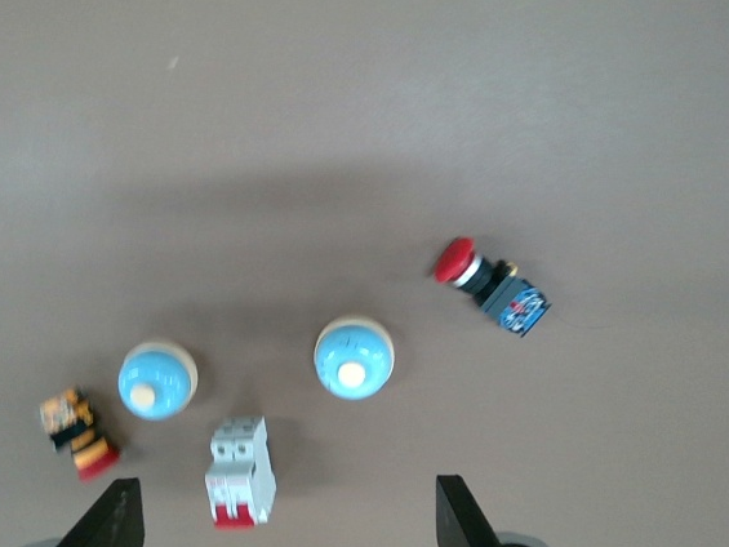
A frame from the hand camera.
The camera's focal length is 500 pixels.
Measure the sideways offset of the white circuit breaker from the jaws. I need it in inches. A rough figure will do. Left: 2 inches.
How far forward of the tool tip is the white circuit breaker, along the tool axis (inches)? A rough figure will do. Approx. 8 inches.
